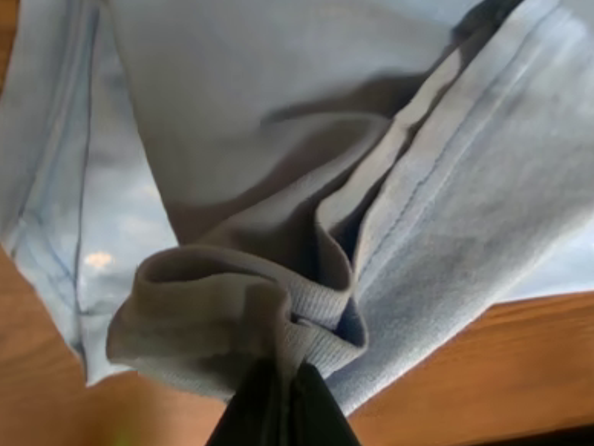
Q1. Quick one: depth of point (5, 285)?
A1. I'd estimate 22.5 cm.

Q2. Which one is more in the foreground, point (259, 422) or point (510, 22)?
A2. The nearer one is point (259, 422).

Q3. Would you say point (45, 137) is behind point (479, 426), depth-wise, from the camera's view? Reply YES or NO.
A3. NO

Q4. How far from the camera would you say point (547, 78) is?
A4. About 22.4 cm.

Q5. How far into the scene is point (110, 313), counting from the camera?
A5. Close to 24.1 cm.

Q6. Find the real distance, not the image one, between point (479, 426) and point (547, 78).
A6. Roughly 34.1 cm in a straight line.

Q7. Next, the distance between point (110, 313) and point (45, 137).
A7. 9.4 cm or so.

